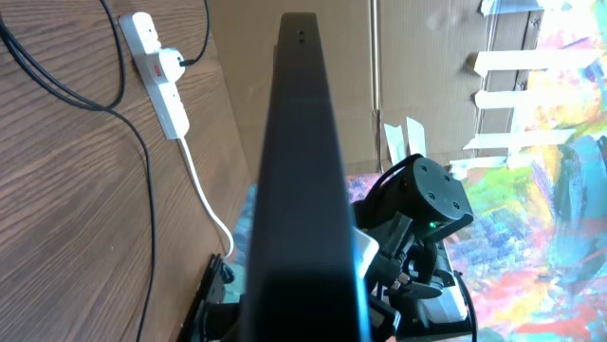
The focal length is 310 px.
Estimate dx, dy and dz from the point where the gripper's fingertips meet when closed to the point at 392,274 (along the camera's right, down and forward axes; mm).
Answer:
(51, 24, 78)

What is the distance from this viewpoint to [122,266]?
41.5 cm

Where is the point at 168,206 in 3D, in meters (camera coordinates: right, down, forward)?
(-0.240, 0.062, 0.545)

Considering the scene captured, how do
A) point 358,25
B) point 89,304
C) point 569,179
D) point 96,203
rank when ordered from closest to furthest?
point 89,304, point 96,203, point 358,25, point 569,179

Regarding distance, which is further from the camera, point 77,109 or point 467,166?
point 467,166

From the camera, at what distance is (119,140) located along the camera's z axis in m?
0.438

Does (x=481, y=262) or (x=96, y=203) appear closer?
(x=96, y=203)

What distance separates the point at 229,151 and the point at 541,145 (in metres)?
0.980

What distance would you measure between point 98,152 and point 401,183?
376 millimetres

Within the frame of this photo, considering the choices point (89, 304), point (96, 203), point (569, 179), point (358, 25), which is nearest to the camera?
point (89, 304)

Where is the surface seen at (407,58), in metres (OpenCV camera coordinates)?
(0.289, -0.315, 0.856)

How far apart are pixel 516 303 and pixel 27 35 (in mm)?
1739

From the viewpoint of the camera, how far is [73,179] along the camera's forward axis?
35.3 cm

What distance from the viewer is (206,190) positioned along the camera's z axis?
27.86 inches

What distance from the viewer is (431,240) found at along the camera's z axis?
0.897 feet

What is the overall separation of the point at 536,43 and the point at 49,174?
3.576 feet

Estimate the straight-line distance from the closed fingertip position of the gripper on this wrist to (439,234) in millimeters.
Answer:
203

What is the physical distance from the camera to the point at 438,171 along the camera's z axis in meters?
0.262

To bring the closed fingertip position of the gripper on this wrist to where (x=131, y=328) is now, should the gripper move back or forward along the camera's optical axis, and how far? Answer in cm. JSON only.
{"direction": "back", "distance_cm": 3.7}

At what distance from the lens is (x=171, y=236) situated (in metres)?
0.541

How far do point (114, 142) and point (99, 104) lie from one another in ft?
0.176

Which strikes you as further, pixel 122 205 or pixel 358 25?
pixel 358 25

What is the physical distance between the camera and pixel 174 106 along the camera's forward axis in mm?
547

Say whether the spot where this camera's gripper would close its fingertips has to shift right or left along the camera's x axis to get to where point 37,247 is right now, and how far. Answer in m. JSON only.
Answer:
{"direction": "left", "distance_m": 0.264}

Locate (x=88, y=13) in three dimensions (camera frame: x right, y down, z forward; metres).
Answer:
(-0.284, -0.208, 0.403)

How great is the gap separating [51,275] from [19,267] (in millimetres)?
35

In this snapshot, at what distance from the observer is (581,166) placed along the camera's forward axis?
3.319 ft
